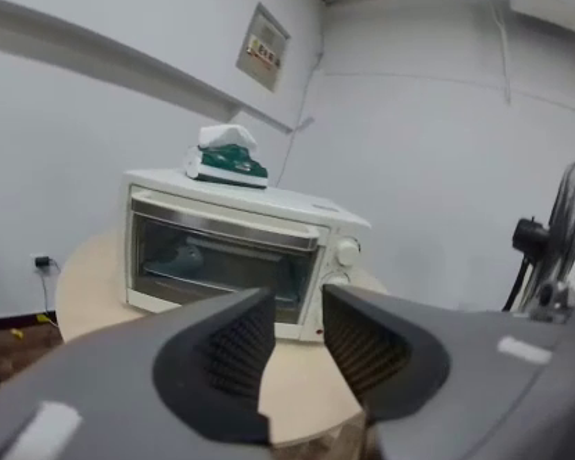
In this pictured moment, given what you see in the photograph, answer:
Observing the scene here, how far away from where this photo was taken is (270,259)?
57.3cm

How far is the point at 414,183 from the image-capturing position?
1.364 meters

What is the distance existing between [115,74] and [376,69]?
1893 mm

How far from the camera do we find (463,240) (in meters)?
1.231

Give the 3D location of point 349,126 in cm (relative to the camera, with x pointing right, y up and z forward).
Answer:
(53.1, 85.6, 156.6)

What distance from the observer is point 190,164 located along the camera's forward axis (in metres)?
0.344

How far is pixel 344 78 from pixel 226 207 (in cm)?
191.3

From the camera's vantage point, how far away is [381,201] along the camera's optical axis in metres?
1.506

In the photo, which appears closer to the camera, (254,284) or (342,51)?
(254,284)

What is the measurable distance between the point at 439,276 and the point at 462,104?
1.303m

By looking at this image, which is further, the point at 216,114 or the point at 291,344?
the point at 216,114

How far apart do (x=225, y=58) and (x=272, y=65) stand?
496 millimetres

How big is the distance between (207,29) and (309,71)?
118.5 centimetres

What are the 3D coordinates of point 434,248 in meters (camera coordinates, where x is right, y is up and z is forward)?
(1.053, -0.171, 1.344)

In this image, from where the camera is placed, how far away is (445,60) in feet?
3.537

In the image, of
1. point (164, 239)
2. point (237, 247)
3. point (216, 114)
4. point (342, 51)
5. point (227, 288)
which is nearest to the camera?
point (227, 288)

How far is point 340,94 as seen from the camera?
1572 millimetres

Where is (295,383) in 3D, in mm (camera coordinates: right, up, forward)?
(13, -252, 316)

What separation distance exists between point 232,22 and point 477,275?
235.7cm

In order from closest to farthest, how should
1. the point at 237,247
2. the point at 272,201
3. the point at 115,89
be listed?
the point at 272,201 < the point at 237,247 < the point at 115,89

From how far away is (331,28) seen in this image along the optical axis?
149.7 cm

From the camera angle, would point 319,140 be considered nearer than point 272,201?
No

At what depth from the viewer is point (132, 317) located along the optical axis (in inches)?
13.32
